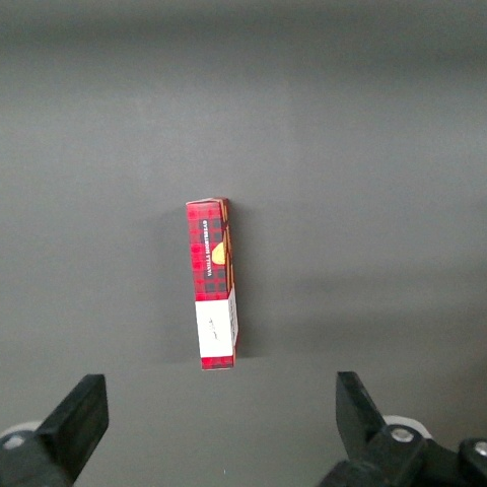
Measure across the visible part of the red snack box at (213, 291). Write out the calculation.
Actual span ≈ 22.0 cm
Edge pixels: (206, 199), (220, 367)
Span in pixels = sqrt((220 - 206)^2 + (367 - 199)^2) = 169 px
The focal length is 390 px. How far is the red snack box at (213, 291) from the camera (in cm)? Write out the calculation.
Distance = focal length * actual span / span in pixels = 390 * 22.0 / 169 = 50.8 cm
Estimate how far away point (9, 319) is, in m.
0.571
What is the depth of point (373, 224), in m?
0.541
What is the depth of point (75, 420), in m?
0.114
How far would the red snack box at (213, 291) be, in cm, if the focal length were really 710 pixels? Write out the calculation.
Distance = focal length * actual span / span in pixels = 710 * 22.0 / 169 = 92.4 cm
